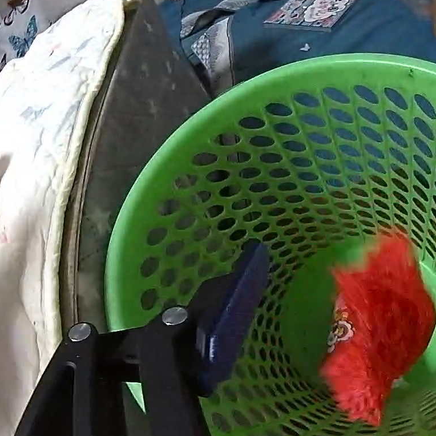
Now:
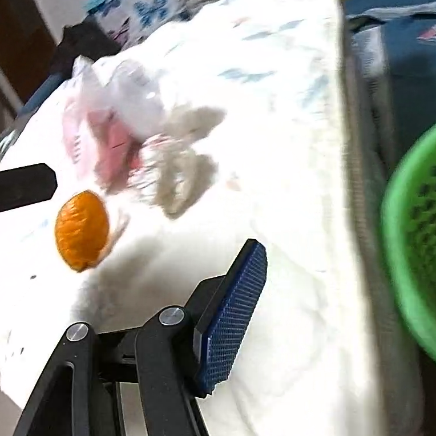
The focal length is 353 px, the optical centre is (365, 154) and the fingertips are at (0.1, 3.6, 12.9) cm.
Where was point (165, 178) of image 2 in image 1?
out of view
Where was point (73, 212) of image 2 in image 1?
out of view
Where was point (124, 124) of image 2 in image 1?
out of view
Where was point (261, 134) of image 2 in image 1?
[25, 178]
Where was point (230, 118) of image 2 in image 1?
[13, 164]
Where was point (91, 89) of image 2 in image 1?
out of view
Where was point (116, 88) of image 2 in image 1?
out of view
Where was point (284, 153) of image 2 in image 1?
[32, 196]
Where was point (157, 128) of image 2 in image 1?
out of view
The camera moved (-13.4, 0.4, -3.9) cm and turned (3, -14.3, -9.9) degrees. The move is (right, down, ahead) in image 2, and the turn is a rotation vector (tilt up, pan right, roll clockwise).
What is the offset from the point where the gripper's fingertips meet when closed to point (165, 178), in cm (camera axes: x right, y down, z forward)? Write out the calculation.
In image 1: out of view, so can't triangulate
Depth: about 22.6 cm
Right of the camera: about -14.5 cm
Down from the camera: about 1.8 cm
Offset = (right, down, depth) - fingertips = (-14.5, 1.8, 22.6) - (0.1, 3.6, 12.9) = (-14.6, -1.8, 9.7) cm
Between the fingers? no
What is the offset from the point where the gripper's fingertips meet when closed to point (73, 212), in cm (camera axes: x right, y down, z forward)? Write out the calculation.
In image 1: out of view, so can't triangulate
Depth: about 20.4 cm
Right of the camera: about -23.2 cm
Down from the camera: about 4.6 cm
Offset = (right, down, depth) - fingertips = (-23.2, 4.6, 20.4) - (0.1, 3.6, 12.9) = (-23.3, 1.0, 7.5) cm
Between the fingers? no
